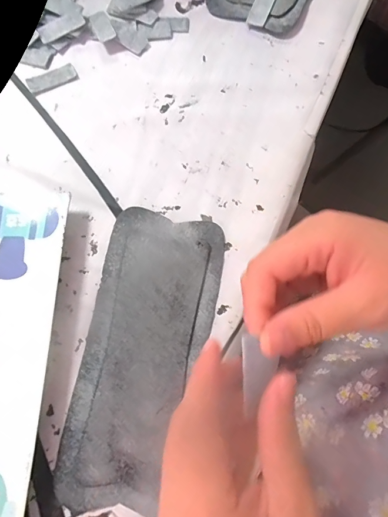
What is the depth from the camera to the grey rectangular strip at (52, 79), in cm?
33.8
